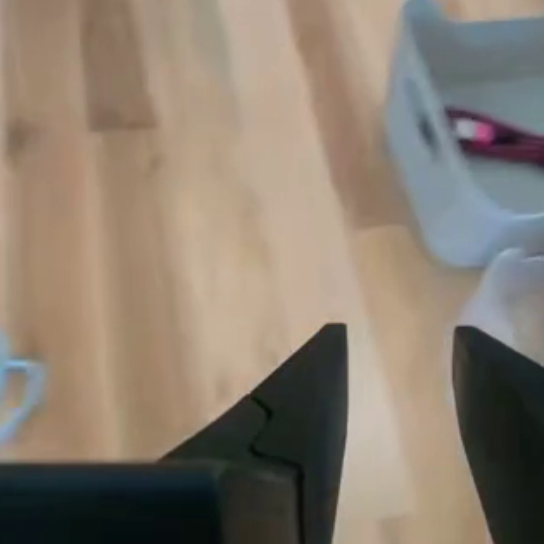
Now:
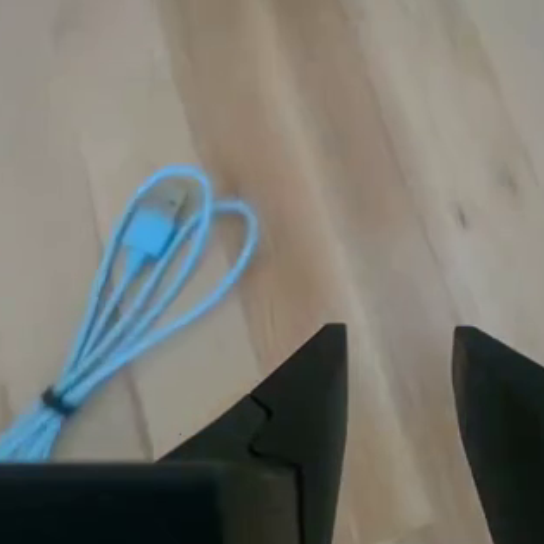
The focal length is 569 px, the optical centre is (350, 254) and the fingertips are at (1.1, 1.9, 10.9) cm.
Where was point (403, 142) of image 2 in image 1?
[185, 317]
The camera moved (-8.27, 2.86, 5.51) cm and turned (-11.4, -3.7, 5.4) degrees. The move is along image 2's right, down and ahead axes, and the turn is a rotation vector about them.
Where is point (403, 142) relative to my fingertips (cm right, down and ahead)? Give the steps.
In image 1: (185, 317)
Lens distortion: small
Corrected for the turn = (185, 317) rotated by (11.4, 3.7, -5.4) degrees = (226, 217)
Parallax in x = 226 - 403 = -177 px
Pixels from centre = 226 - 350 = -124 px
Depth = (focal length * move right - pixels from centre * move ahead) / parallax = (569 * (-8.27) - (-124) * 5.51) / (-177) = (-4705.63 - (-683.24)) / (-177) = -4022.39 / (-177) = 22.7 cm
Right of the camera = (x - centre x) * depth / focal length = (403 - 350) * 22.7 / 569 = 2.1 cm
Down from the camera = (y - centre y) * depth / focal length = (142 - 254) * 22.7 / 569 = -4.5 cm
Offset = (right, down, depth) - fingertips = (2.1, -4.5, 22.7) - (1.1, 1.9, 10.9) = (1.0, -6.4, 11.8) cm
Would closing now pinch that exact spot? no
